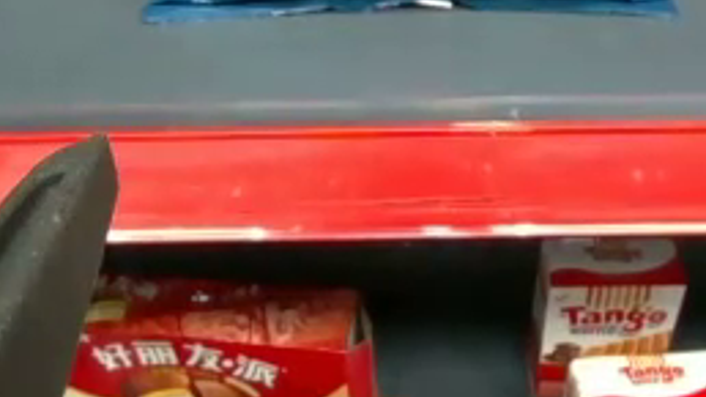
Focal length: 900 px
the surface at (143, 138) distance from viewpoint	32 cm
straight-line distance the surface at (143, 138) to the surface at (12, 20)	10 cm
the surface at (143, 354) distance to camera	62 cm
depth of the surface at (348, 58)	34 cm
